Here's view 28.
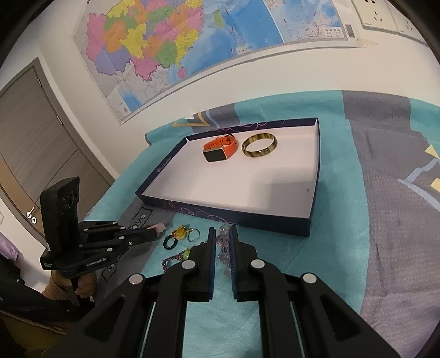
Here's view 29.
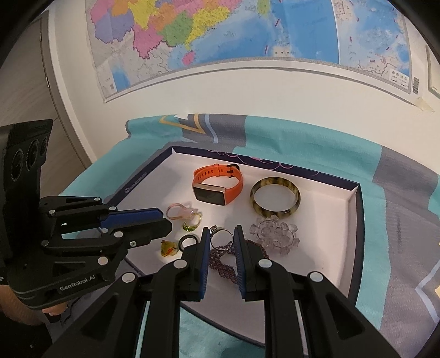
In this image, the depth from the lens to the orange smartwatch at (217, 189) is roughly 7.6 inches.
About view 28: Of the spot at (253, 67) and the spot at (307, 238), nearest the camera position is the spot at (307, 238).
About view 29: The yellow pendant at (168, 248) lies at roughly 6.5 inches from the camera.
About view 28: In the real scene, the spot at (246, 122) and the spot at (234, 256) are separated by 14.5 inches, point to point.
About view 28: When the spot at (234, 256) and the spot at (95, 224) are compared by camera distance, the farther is the spot at (95, 224).
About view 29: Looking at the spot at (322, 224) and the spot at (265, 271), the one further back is the spot at (322, 224).
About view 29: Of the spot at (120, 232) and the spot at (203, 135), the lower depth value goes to the spot at (120, 232).
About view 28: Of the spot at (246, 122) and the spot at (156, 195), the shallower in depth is the spot at (156, 195).
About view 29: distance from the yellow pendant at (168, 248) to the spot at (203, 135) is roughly 10.8 inches
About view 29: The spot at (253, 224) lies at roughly 7.0 inches from the camera.
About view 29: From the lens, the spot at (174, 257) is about 6.5 inches away.
